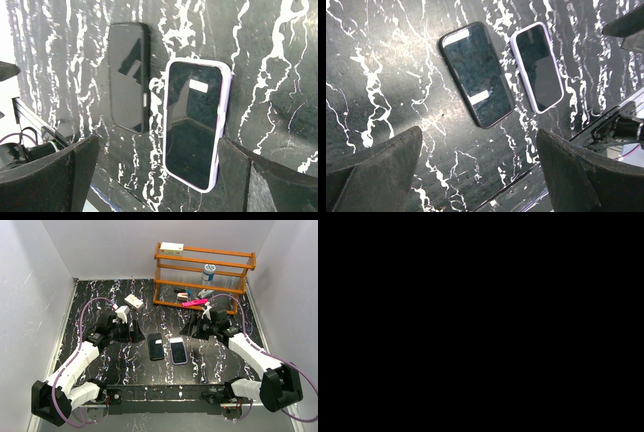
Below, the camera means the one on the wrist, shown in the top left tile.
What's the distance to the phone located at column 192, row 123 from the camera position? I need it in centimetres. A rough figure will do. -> About 24 cm.
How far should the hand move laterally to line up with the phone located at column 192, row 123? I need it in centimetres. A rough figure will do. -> Just about 4 cm to the right.
